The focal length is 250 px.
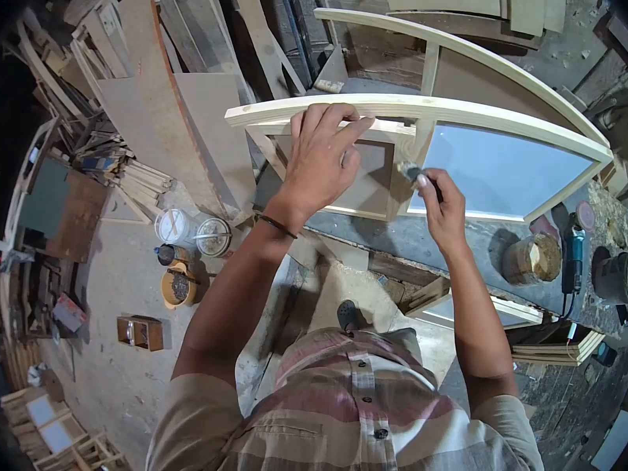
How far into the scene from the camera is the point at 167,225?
105.6cm

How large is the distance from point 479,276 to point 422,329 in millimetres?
1016

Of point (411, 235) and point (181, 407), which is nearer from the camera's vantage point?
point (181, 407)

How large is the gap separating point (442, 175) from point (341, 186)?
151mm

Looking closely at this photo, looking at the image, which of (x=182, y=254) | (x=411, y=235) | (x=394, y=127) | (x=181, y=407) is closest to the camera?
(x=181, y=407)

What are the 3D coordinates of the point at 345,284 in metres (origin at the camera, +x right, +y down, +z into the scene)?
(0.174, 0.272, 1.327)

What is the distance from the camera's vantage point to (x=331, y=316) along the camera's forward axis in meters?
1.272

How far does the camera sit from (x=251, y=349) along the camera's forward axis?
3.578 ft

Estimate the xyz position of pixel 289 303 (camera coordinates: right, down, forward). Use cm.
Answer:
(-14.1, 37.9, 133.5)

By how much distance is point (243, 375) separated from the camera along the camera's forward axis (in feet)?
3.412

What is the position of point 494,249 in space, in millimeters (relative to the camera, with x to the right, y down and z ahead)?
(485, 35, 529)

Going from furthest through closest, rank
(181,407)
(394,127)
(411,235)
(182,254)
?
1. (182,254)
2. (411,235)
3. (394,127)
4. (181,407)

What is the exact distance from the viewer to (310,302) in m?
1.330

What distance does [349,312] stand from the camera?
1.258m

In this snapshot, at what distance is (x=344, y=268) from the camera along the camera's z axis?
1.348 metres

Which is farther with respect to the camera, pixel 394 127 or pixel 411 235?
pixel 411 235

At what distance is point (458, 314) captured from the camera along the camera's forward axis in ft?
1.044

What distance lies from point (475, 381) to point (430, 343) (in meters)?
0.998

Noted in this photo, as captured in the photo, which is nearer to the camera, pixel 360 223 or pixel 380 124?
pixel 380 124

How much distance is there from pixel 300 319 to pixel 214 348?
1.095 meters

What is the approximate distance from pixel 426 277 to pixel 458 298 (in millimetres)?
791

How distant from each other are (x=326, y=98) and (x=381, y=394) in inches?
14.57

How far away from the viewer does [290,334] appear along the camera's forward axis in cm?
127.3
